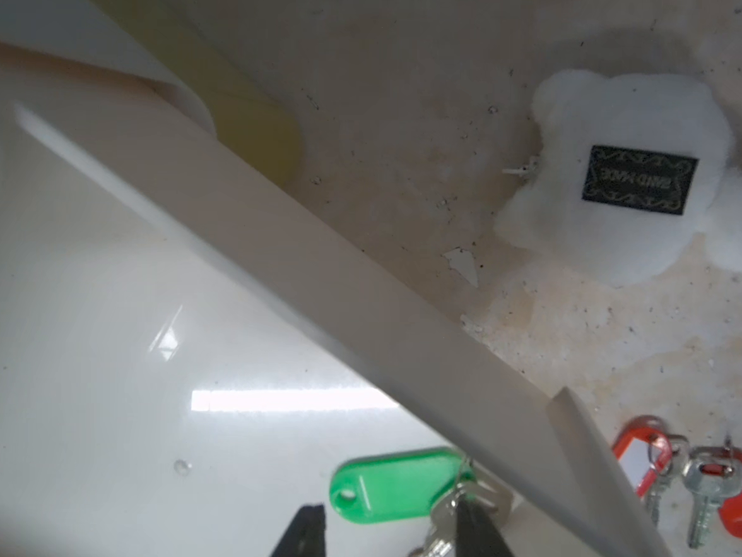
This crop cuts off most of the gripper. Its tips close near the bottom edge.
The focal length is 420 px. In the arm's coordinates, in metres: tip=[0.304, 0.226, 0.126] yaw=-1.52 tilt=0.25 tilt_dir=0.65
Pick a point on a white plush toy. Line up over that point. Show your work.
White plush toy: at (630, 184)
Spot straight below the gripper: (414, 335)
Gap right in the image ~ 0.071 m
Gap up in the image ~ 0.070 m
Image right, in the arm's axes = (cos(yaw), sin(yaw)) = (cos(-1.52), sin(-1.52)) = (0.051, -0.999)
Image up, in the arm's axes = (-sin(yaw), cos(yaw)) = (0.999, 0.051)
Move = gap right * image right + gap up * image up = 0.071 * (0.051, -0.999) + 0.070 * (0.999, 0.051) = (0.074, -0.067) m
Goal = tip + move = (0.304, 0.226) + (0.074, -0.067) = (0.378, 0.159) m
Length of the move = sqrt(0.074**2 + (-0.067)**2) = 0.100 m
Lined up before the move (within 0.02 m)? 0.100 >= 0.02, so no
